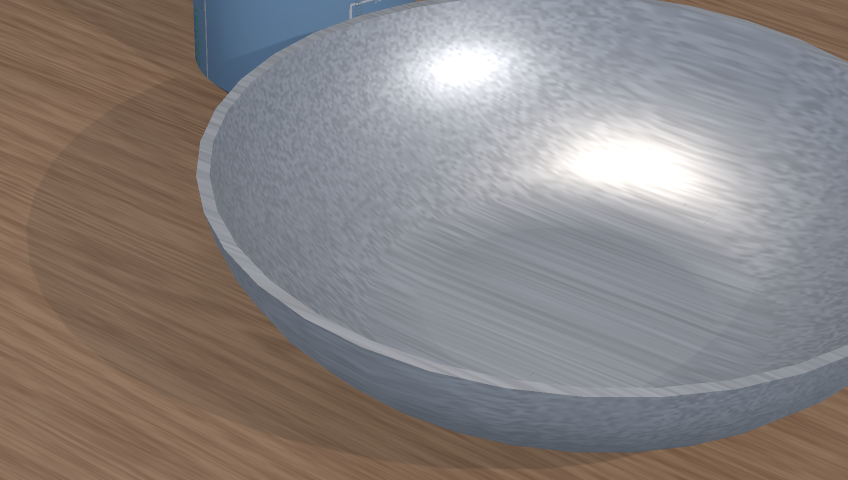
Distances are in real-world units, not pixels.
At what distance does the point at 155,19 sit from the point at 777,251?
21.6cm

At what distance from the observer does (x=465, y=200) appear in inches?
20.71

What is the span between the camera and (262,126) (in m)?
0.498

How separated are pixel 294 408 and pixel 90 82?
163 mm

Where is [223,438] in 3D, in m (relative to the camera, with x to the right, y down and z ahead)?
(-0.045, 0.044, 0.452)

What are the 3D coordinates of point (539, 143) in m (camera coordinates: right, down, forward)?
(0.031, -0.026, 0.537)

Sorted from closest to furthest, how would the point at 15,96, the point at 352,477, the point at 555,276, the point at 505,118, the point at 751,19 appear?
the point at 352,477
the point at 555,276
the point at 505,118
the point at 15,96
the point at 751,19

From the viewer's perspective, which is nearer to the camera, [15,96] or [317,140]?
[317,140]

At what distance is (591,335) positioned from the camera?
48.1 cm

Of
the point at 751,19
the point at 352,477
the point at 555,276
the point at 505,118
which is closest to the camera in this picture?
the point at 352,477

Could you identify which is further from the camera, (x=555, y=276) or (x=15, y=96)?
(x=15, y=96)

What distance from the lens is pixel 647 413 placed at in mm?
399

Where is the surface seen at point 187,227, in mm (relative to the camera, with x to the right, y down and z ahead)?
(-61, -3, 523)

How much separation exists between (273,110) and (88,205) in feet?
0.202

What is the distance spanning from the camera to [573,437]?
408 millimetres

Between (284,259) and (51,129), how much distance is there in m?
0.113

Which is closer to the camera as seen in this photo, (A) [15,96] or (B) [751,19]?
(A) [15,96]

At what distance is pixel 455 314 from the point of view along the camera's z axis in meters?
0.487

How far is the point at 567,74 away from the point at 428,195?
0.174ft

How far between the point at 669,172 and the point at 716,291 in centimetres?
4.5

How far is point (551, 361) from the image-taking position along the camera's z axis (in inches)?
18.60

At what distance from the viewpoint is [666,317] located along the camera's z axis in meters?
0.489

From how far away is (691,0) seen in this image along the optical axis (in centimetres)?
63.9
